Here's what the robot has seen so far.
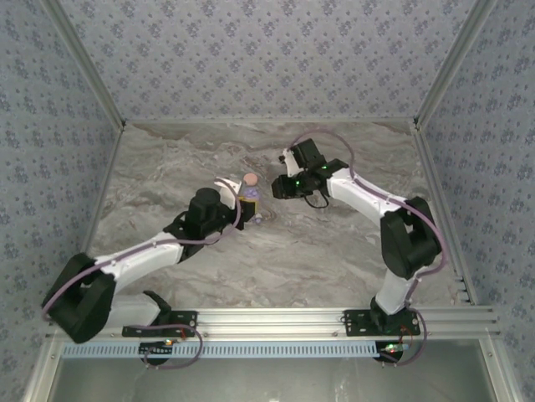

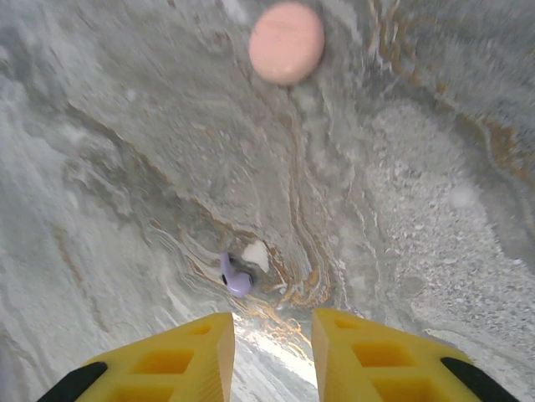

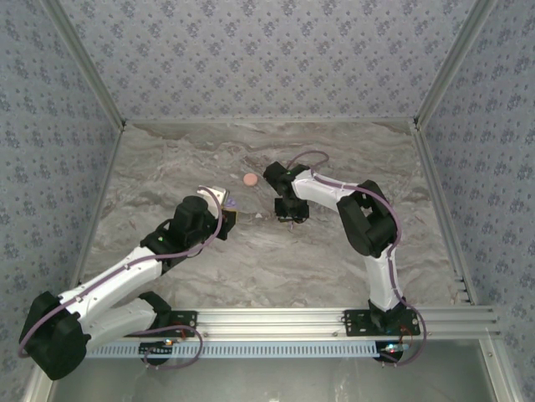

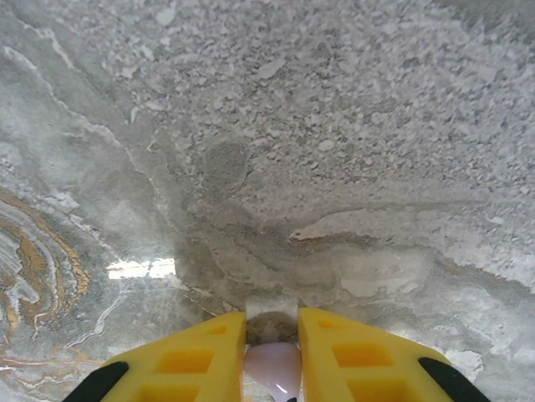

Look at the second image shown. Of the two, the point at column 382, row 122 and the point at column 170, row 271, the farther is the point at column 170, row 271.
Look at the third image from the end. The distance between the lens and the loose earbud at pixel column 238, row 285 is 0.22 m.
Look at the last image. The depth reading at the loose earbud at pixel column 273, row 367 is 0.09 m.
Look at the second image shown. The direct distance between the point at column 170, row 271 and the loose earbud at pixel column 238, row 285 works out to 0.07 m.
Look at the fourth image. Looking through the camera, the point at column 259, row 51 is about 0.07 m away.
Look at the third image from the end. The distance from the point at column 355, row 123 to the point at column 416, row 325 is 0.12 m.
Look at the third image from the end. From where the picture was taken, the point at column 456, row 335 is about 0.17 m away.
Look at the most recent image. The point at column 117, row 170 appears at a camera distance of 0.08 m.
